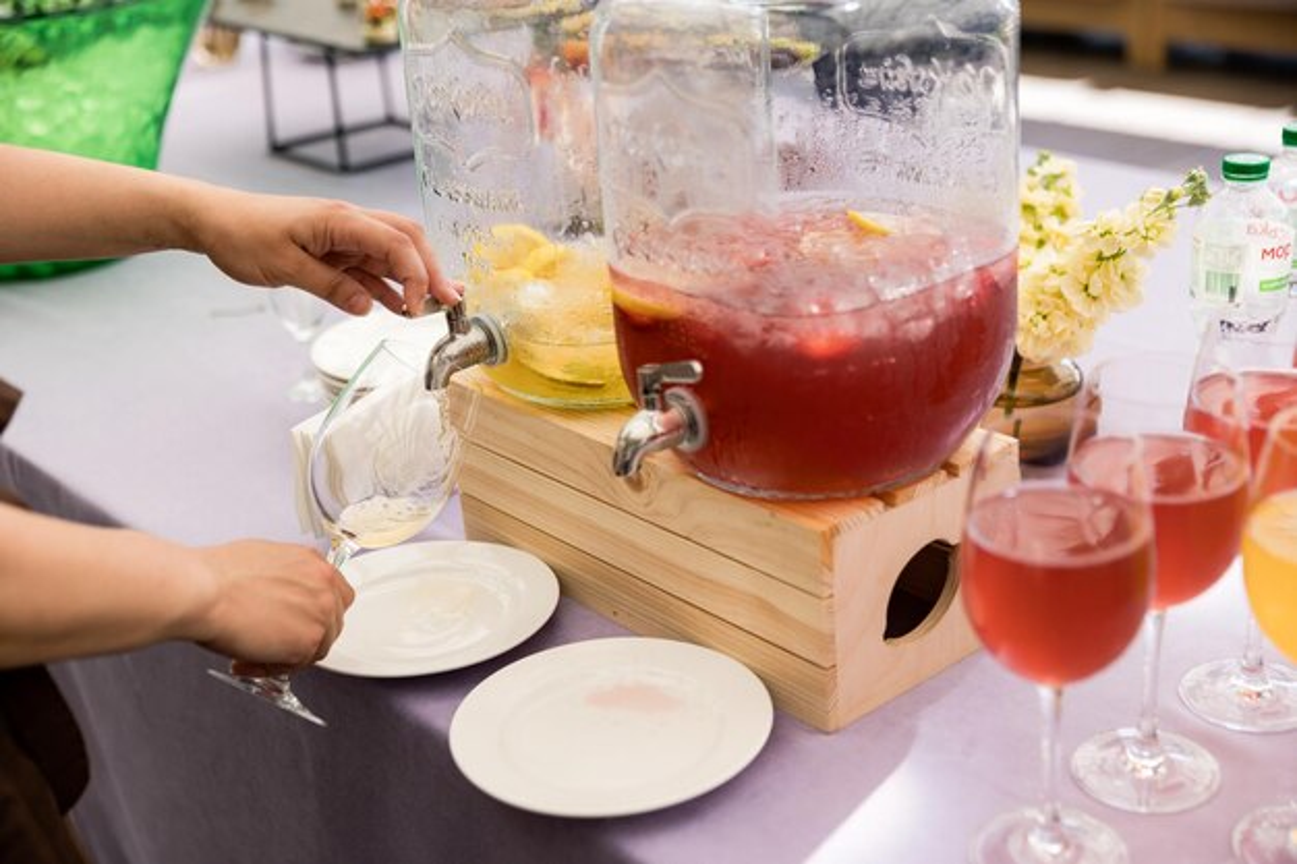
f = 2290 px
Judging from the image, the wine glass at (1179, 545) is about 0.2 meters long.
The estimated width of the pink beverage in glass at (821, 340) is 0.2 meters.
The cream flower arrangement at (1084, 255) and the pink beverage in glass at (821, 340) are 0.3 meters apart.
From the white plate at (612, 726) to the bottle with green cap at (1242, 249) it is 0.6 meters.
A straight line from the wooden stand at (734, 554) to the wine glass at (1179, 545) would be 0.3 meters long.
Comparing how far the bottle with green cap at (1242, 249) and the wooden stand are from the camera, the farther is the bottle with green cap.
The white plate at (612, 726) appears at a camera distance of 1.2 meters.
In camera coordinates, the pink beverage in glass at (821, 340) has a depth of 1.2 meters.
